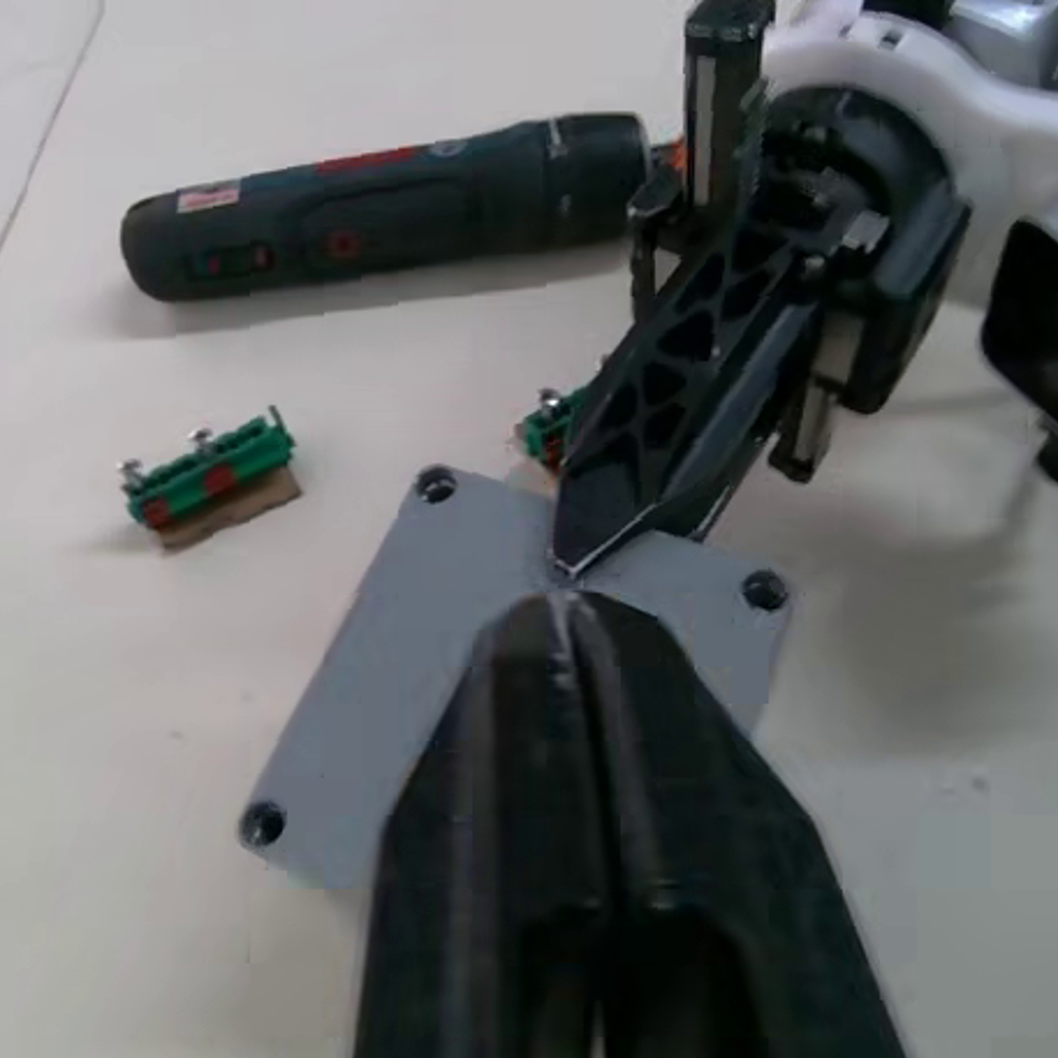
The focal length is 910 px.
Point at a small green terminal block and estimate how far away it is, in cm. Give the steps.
Location: (232, 468)
Endpoints: (131, 512), (292, 445)
Span in the image = sqrt((292 - 131)^2 + (512 - 445)^2) = 174 px
Actual span ≈ 4.7 cm
Depth = focal length * actual span / span in the image = 910 * 4.7 / 174 = 24.6 cm
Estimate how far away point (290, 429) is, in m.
0.278
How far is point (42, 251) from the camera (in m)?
0.351
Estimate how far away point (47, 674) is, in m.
0.241
